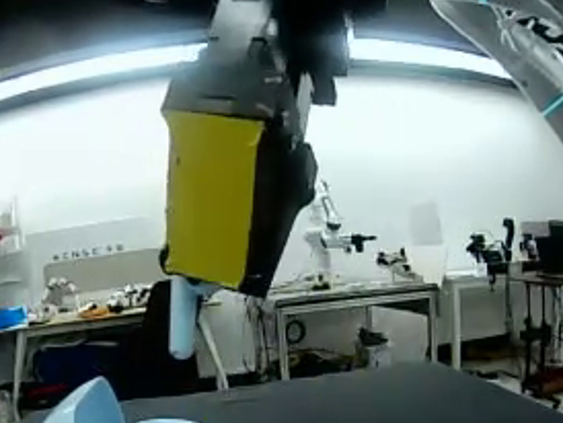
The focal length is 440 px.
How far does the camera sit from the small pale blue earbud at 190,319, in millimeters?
About 109 mm.

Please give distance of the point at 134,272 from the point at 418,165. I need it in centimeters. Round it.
234 cm

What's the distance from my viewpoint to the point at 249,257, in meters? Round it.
Close to 0.10 m.

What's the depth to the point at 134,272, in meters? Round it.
Maybe 2.90 m.

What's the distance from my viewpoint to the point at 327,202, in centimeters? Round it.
284 cm, roughly.

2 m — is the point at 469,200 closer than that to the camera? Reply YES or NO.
NO

